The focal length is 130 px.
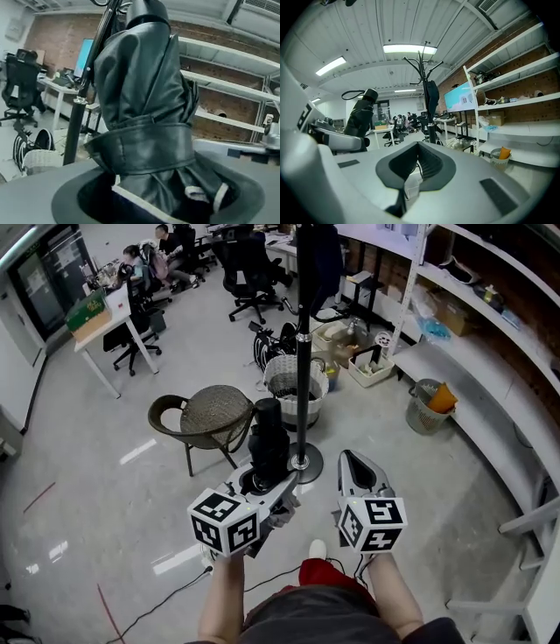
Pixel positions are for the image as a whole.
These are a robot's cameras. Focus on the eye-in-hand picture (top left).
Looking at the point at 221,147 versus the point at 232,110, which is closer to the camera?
the point at 221,147

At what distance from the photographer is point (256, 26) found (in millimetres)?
1319

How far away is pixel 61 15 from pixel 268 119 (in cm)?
489.4

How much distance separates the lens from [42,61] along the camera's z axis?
245.3 centimetres

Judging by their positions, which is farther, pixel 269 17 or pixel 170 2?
pixel 170 2

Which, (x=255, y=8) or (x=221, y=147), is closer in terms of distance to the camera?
(x=221, y=147)

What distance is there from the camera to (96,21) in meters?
2.436

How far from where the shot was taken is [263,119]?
1627 millimetres

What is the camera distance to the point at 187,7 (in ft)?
6.237

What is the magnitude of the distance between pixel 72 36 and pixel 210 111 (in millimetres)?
3291

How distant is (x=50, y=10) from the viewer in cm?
281.2

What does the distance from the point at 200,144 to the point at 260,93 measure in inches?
64.79

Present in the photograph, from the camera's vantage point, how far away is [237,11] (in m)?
1.275

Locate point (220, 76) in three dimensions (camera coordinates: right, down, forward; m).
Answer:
(1.293, -0.533, 1.833)

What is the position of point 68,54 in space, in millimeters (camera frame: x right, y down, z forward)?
(-1659, -1222, 2657)

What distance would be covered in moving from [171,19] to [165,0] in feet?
1.413

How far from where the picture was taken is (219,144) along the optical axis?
15.5 cm
